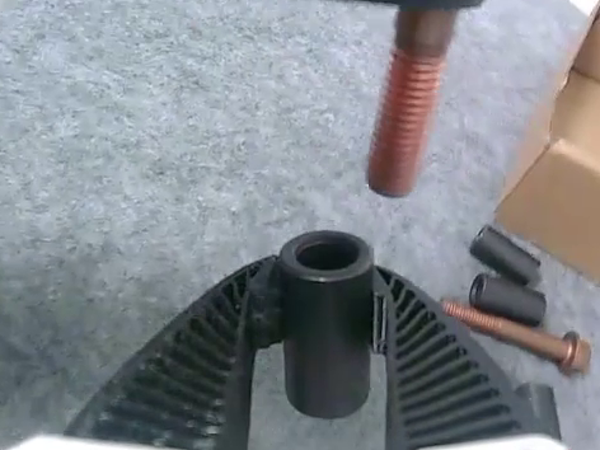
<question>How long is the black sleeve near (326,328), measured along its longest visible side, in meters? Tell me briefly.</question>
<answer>The longest visible dimension of the black sleeve near (326,328) is 0.042 meters.</answer>
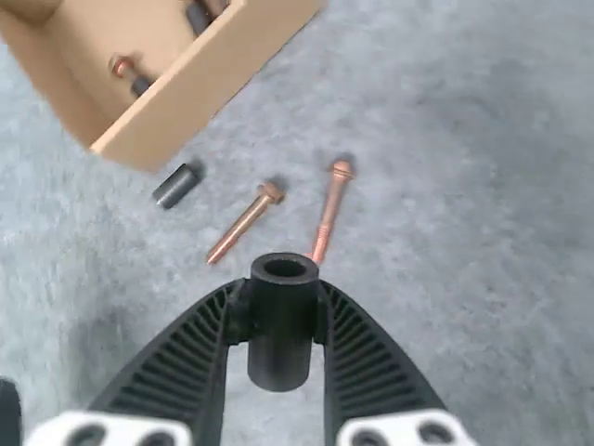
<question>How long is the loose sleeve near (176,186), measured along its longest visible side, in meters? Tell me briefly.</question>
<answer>The longest visible dimension of the loose sleeve near (176,186) is 0.039 meters.</answer>
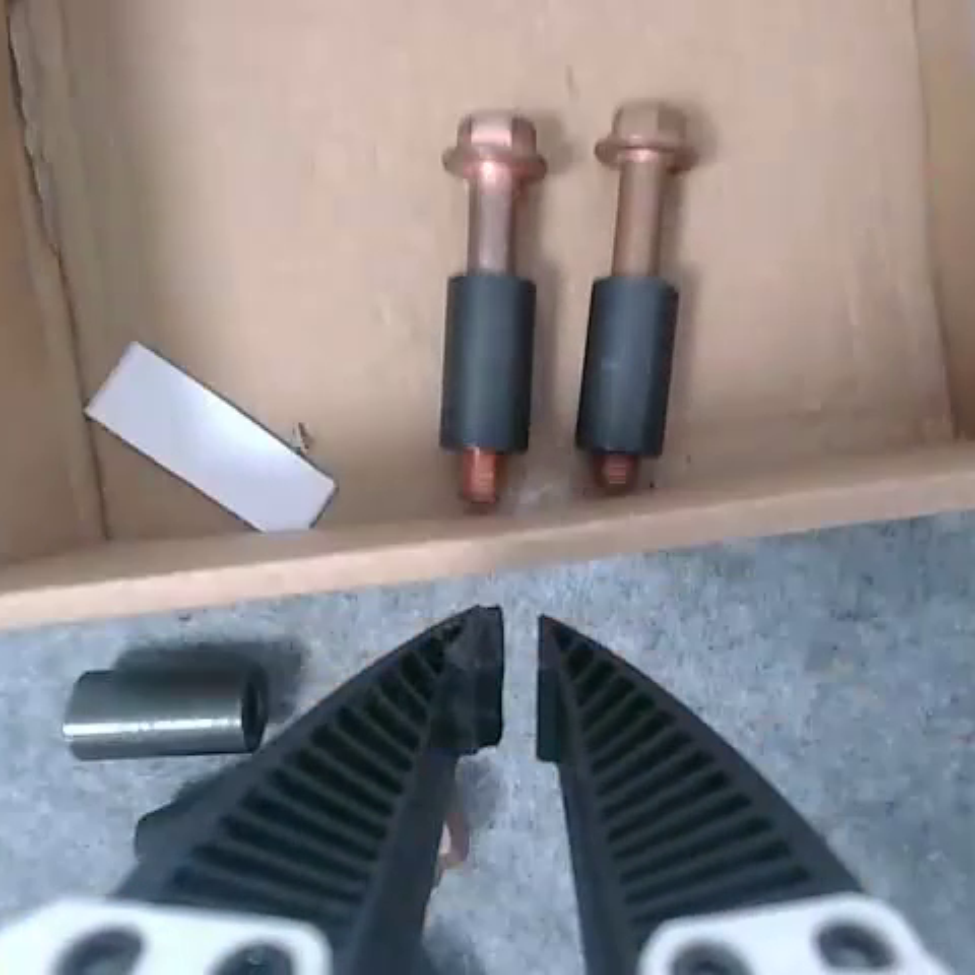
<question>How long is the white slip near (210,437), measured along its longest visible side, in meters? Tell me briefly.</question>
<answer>The longest visible dimension of the white slip near (210,437) is 0.051 meters.</answer>
